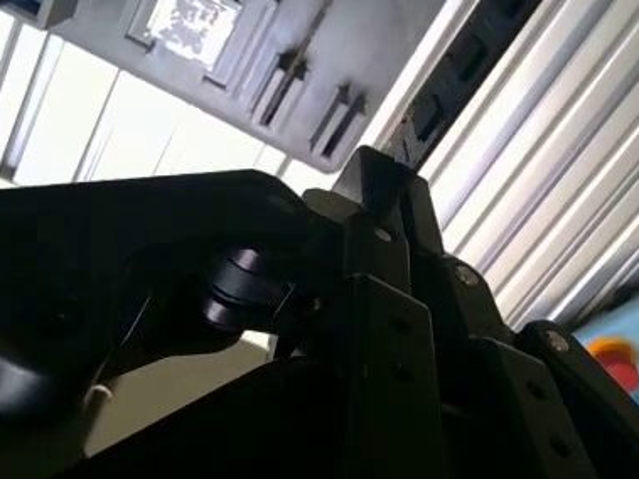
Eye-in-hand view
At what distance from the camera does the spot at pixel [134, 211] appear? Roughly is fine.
About 94 mm
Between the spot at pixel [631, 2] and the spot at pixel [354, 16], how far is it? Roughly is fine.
About 143 mm
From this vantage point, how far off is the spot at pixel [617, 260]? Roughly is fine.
About 403 mm
